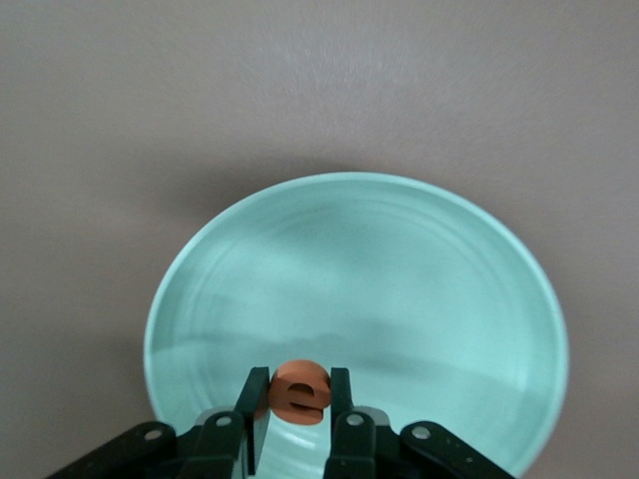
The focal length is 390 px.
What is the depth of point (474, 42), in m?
0.17
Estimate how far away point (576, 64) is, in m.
0.17
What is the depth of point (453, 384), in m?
0.20
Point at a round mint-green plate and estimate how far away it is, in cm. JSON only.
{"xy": [380, 276], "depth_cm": 19.0}
